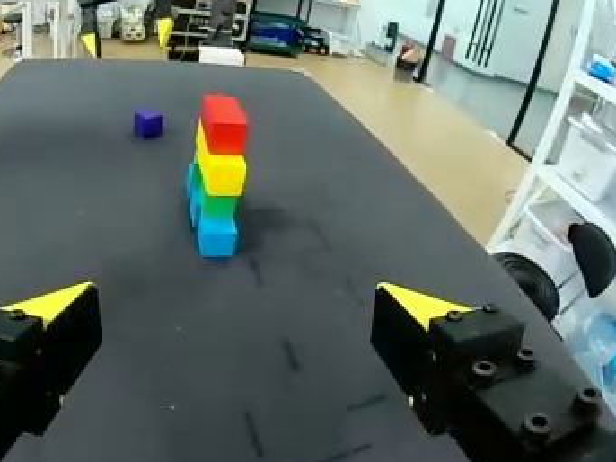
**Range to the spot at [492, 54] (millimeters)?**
That's 3335 millimeters.

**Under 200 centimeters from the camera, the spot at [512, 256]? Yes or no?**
yes

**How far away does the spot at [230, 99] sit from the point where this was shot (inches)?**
It's about 13.1 inches away.

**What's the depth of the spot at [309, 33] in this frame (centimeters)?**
The camera is 402.0 centimeters from the spot at [309, 33].

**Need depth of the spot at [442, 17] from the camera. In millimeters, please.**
3800 millimeters, roughly.

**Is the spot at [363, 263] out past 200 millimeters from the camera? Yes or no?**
yes

